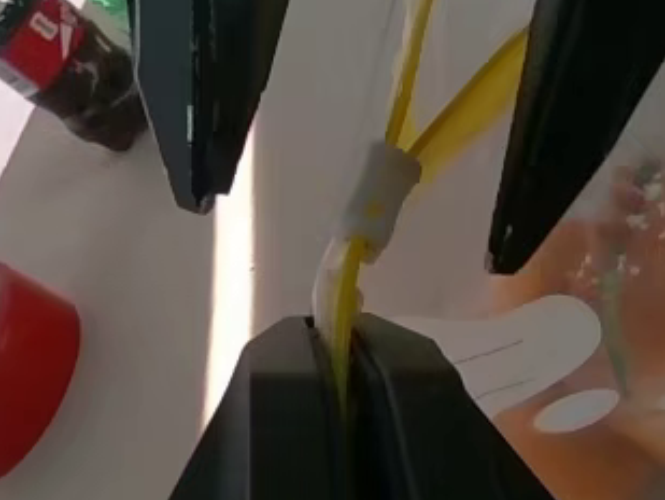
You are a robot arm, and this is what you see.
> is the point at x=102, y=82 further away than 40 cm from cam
Yes
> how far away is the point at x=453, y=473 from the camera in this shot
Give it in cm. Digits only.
6.7
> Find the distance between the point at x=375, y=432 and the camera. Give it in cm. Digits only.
7.3
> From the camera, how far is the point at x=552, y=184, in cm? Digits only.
9.3
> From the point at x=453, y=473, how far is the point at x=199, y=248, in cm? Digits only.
36.8
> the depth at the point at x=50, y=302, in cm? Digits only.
46.2
